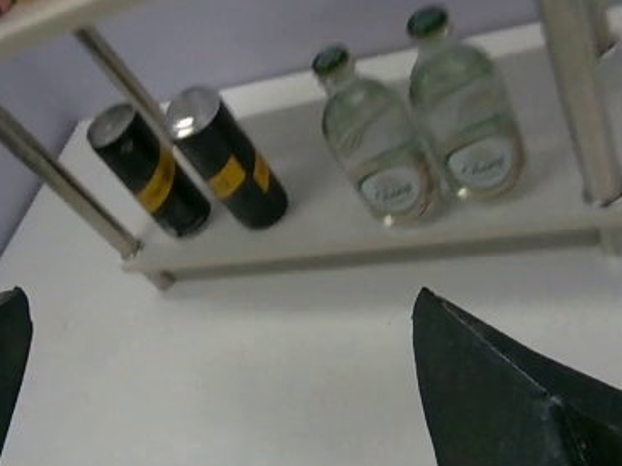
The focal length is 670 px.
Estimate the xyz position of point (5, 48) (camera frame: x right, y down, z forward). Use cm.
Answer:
(-22.5, -13.6, 47.0)

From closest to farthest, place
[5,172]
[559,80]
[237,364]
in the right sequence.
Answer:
1. [559,80]
2. [237,364]
3. [5,172]

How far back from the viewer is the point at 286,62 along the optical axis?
88.2 cm

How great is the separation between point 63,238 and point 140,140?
1.258ft

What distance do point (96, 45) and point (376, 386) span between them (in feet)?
1.461

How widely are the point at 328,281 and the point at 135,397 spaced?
0.233 m

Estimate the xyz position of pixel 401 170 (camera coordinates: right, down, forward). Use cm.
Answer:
(6.6, -4.6, 50.4)

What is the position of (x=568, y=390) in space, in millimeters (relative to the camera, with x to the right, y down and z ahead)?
(34, 21, 93)

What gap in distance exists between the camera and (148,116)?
75.7 centimetres

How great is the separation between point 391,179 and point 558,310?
0.165m

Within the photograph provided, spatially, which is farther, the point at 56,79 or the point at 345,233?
the point at 56,79

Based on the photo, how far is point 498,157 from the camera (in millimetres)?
492

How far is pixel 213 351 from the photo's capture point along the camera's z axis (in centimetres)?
66.4

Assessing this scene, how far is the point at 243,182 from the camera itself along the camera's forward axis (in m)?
0.588

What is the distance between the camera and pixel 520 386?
0.094m

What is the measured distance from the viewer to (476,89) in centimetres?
45.6

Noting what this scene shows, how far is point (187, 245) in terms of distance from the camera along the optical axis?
67.6cm

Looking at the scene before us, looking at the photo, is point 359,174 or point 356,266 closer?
point 359,174

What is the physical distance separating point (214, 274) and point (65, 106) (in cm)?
53.8

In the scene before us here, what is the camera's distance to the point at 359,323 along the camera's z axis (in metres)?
0.608

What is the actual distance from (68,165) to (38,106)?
122 millimetres

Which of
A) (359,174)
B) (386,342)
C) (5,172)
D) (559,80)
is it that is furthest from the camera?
(5,172)

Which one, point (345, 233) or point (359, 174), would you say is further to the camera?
point (345, 233)
